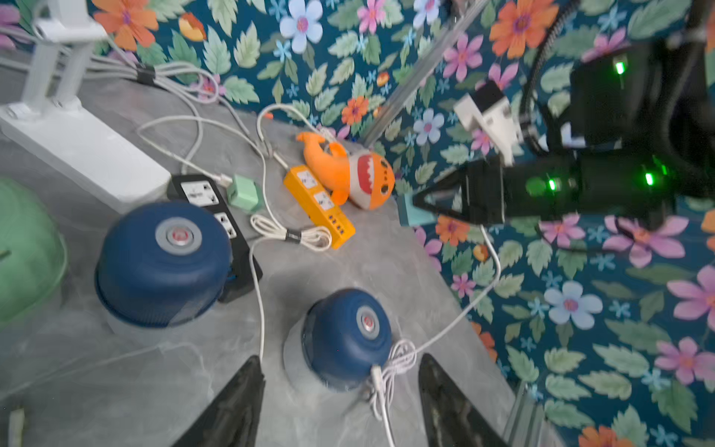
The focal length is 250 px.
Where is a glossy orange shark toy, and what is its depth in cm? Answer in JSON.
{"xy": [358, 176], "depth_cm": 51.2}
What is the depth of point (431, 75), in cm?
68.5
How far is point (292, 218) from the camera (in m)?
0.428
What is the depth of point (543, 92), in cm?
53.4
